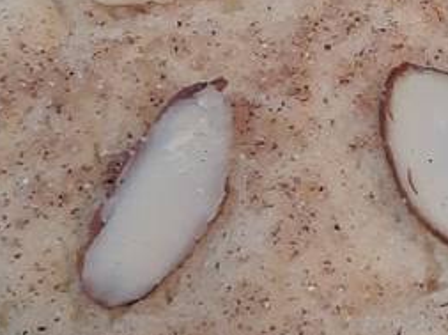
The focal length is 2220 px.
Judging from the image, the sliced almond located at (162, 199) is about 1.9 cm long.
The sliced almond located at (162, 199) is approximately 0.7 cm in width.
